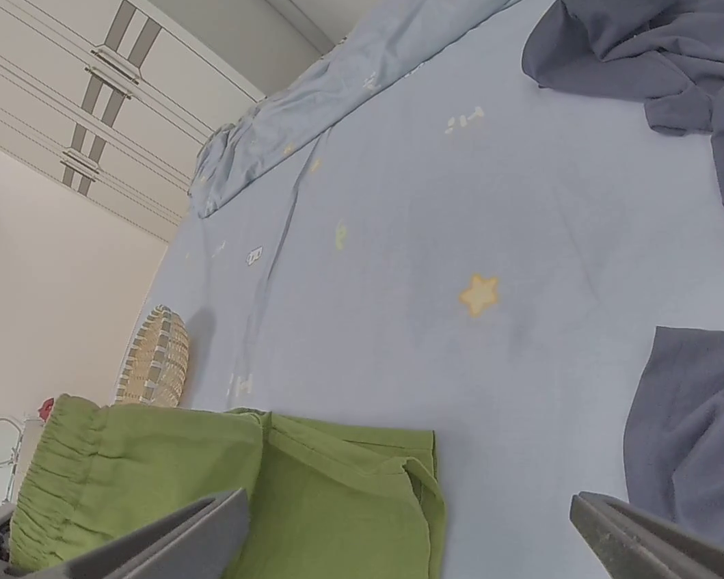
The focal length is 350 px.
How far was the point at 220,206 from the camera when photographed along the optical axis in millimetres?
975

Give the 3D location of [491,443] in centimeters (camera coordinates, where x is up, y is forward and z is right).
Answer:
(-9.7, 20.0, 8.1)

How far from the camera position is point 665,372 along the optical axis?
142 mm

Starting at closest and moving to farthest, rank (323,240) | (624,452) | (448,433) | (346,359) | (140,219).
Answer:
(624,452)
(448,433)
(346,359)
(323,240)
(140,219)

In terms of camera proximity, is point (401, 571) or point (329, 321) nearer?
point (401, 571)

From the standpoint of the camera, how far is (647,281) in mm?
177

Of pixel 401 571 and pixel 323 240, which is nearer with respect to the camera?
pixel 401 571

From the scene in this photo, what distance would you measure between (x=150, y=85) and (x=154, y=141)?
0.34 meters

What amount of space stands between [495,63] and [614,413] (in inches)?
17.59

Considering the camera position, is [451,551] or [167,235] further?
[167,235]

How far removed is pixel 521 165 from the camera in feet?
0.97

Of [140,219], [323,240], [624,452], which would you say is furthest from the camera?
[140,219]

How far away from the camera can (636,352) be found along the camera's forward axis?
0.17 m

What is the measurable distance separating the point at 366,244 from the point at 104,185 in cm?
223.8

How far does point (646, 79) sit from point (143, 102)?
5.710 ft

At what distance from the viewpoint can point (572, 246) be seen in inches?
8.88

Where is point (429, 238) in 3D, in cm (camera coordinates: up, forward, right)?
(4.9, 33.0, 6.4)

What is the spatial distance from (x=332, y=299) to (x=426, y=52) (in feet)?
1.52

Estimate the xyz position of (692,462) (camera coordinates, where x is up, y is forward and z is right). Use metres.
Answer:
(-0.074, 0.104, 0.145)

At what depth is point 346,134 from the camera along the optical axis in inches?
23.67

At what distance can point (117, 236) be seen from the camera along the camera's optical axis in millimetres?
2358

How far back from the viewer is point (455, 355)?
25.1cm

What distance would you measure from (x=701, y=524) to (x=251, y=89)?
1.55 m
